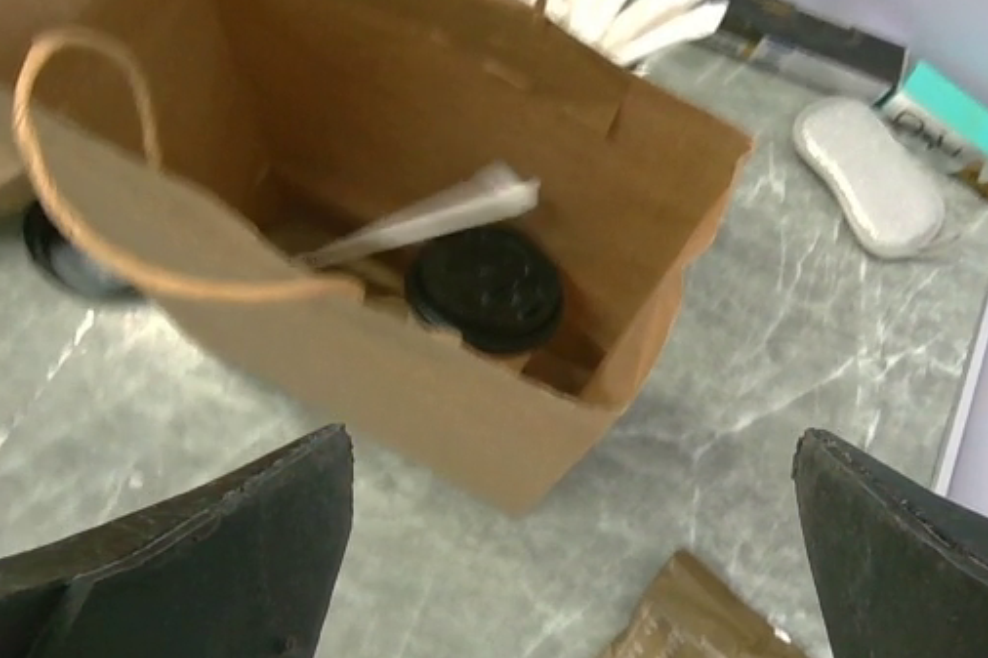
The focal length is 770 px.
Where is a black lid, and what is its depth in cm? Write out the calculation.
Location: (485, 284)
Endpoints: (424, 250), (557, 323)
Apparent span = √((557 - 424)² + (323 - 250)²) = 152 px
Real span ≈ 8.3 cm
Distance = focal length · real span / apparent span = 770 · 8.3 / 152 = 42.0 cm
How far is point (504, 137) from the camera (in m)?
0.368
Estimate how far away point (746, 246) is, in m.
0.628
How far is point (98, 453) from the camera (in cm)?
49.1
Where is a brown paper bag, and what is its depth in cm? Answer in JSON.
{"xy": [272, 75], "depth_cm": 40.2}
